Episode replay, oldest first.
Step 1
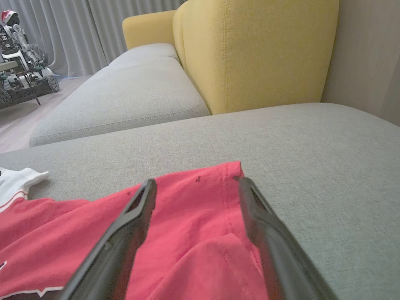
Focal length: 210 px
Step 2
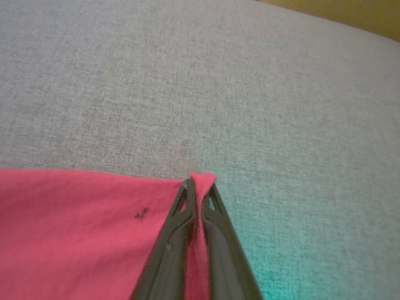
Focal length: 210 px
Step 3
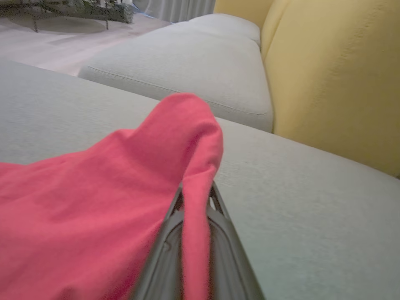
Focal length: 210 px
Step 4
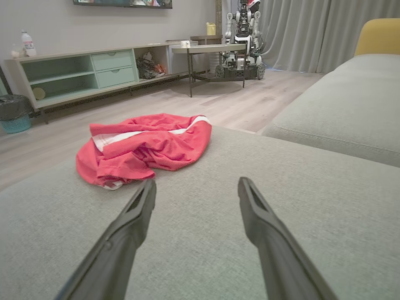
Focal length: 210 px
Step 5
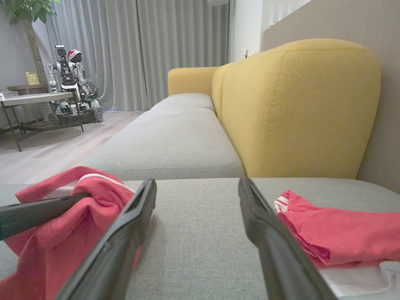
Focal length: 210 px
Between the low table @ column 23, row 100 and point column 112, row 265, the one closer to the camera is point column 112, row 265.
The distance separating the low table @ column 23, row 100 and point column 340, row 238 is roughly 236.3 cm.
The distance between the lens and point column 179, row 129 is 90.4 cm.
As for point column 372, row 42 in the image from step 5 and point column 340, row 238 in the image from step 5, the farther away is point column 372, row 42 in the image from step 5.
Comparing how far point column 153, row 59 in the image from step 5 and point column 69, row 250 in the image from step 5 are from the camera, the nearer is point column 69, row 250 in the image from step 5.
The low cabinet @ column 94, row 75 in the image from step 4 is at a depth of 189.0 cm.
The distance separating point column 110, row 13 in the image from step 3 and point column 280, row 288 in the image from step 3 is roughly 304.7 cm.
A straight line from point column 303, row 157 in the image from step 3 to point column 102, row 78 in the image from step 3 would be 50.0 cm long.
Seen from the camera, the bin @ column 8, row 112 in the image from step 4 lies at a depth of 145.4 cm.
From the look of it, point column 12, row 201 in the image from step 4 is 28.6 cm from the camera.
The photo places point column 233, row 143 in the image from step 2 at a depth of 12.0 cm.
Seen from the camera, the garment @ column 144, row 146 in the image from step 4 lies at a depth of 30.5 cm.
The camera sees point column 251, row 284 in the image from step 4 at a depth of 15.7 cm.
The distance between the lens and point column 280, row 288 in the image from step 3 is 15.6 cm.
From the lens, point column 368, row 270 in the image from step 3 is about 18.9 cm away.
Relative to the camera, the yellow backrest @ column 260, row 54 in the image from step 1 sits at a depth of 51.2 cm.
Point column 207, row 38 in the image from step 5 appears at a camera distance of 343.0 cm.
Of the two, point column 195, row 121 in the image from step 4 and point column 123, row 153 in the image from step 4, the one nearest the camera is point column 123, row 153 in the image from step 4.
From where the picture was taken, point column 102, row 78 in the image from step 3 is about 53.4 cm away.
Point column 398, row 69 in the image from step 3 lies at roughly 37.1 cm from the camera.
